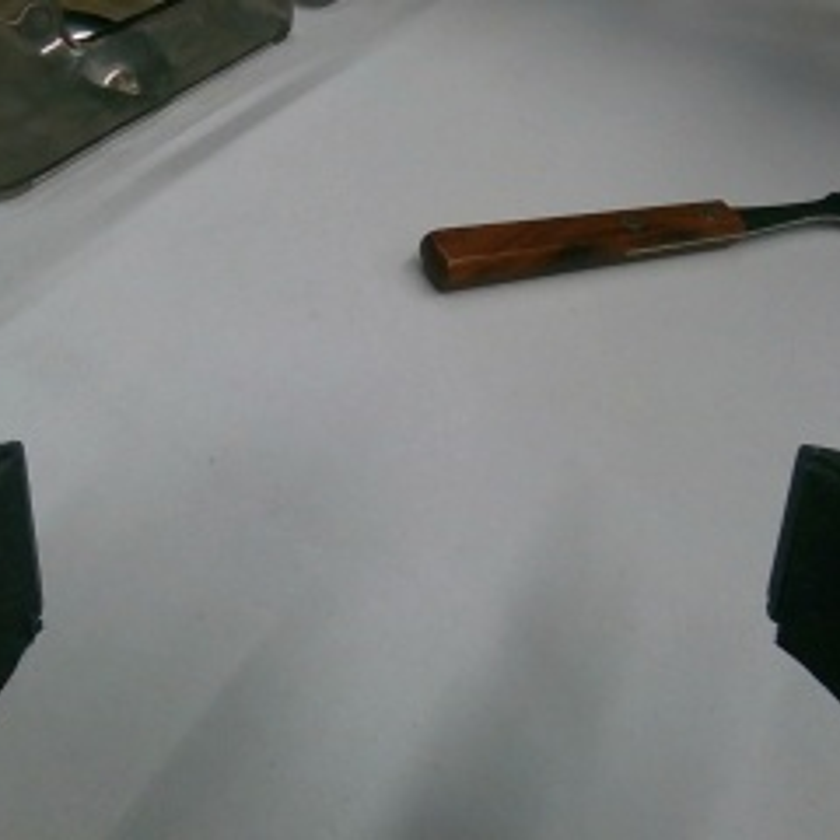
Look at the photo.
[request] What's the grasp width for the handle near (502, 253)?
[reply] about 0.016 m
[request] Let me know the depth of the handle near (502, 253).
[reply] about 0.201 m
